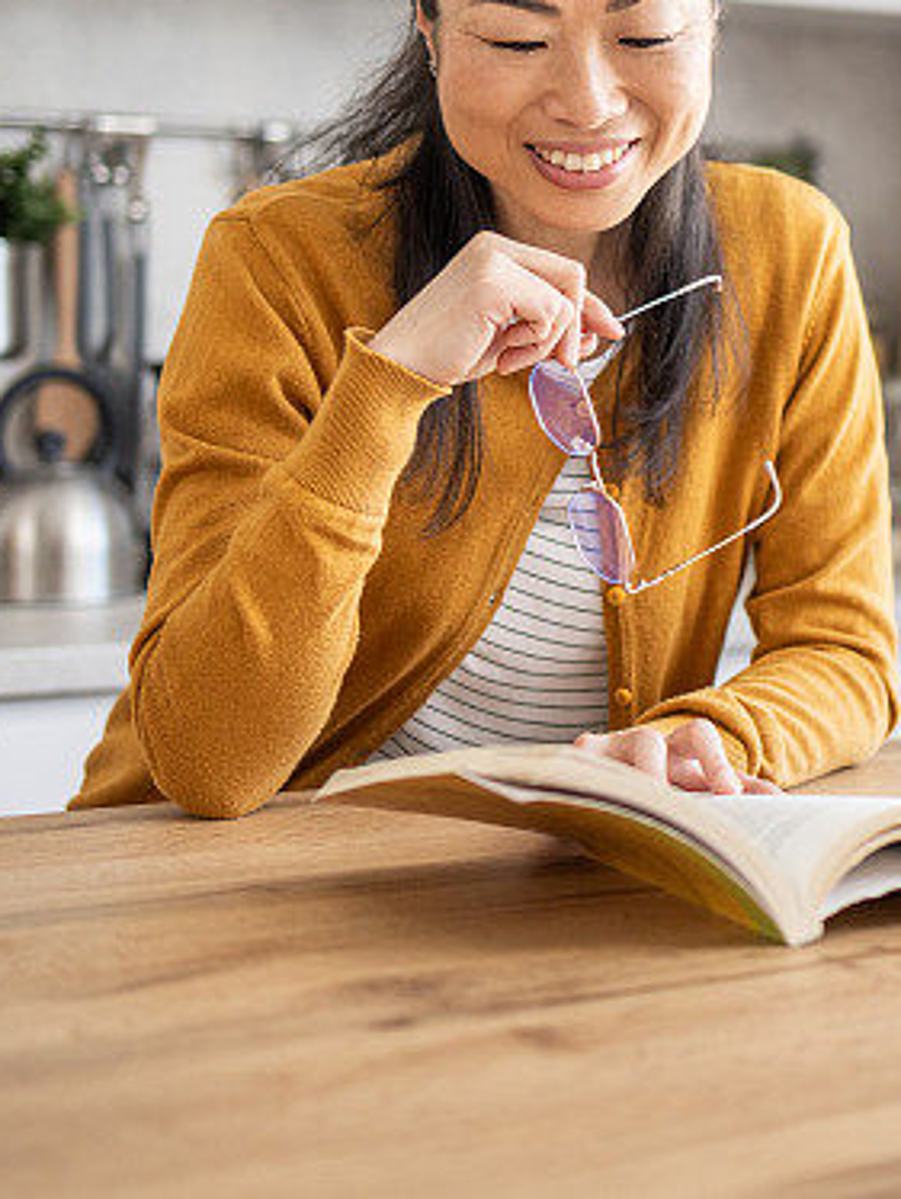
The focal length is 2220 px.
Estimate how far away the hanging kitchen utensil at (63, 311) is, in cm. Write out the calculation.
Endpoints: (88, 187), (61, 437)
Real size ≈ 30.9 cm
Apparent size = √((88 − 61)² + (437 − 187)²) = 251 px
Distance from the camera = focal length × real size ÷ apparent size = 2220 × 30.9 ÷ 251 = 273.3 cm
